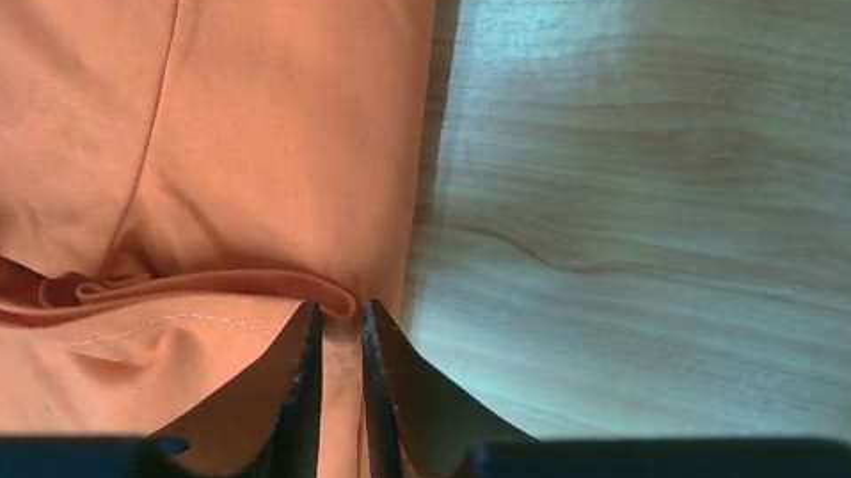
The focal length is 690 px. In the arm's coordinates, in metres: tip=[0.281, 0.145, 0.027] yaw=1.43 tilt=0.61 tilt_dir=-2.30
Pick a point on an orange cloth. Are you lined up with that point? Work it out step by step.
Orange cloth: pixel (119, 39)
Going straight down, the gripper lands at: (350, 313)
Offset right in the picture: about -0.049 m
Offset up in the picture: about 0.056 m
Picture right, in the arm's axes = (cos(yaw), sin(yaw)) = (cos(1.43), sin(1.43)) = (0.140, 0.990)
Picture up, in the arm's axes = (-sin(yaw), cos(yaw)) = (-0.990, 0.140)
Move = offset right * picture right + offset up * picture up = -0.049 * (0.140, 0.990) + 0.056 * (-0.990, 0.140) = (-0.062, -0.041) m
New position = tip + move = (0.281, 0.145) + (-0.062, -0.041) = (0.219, 0.104) m
Distance to move = sqrt((-0.062)^2 + (-0.041)^2) = 0.074 m
Lined up (within 0.02 m)? 0.074 >= 0.02, so no
